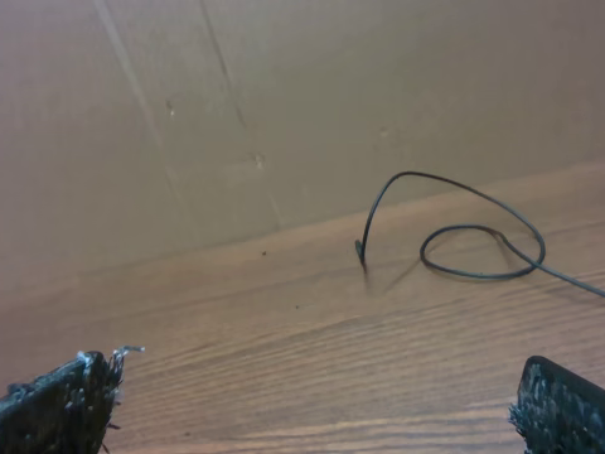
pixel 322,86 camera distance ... 22 inches.
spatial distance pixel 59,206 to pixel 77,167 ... 3 inches.
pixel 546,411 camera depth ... 3 inches.
